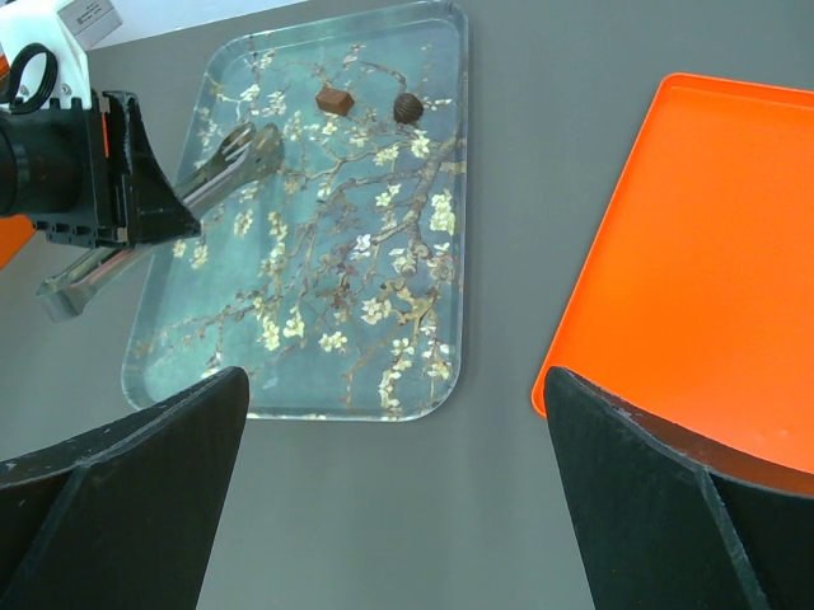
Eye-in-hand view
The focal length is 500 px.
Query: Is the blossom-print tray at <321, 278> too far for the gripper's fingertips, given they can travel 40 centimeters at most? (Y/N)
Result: N
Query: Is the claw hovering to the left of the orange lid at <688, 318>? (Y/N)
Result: Y
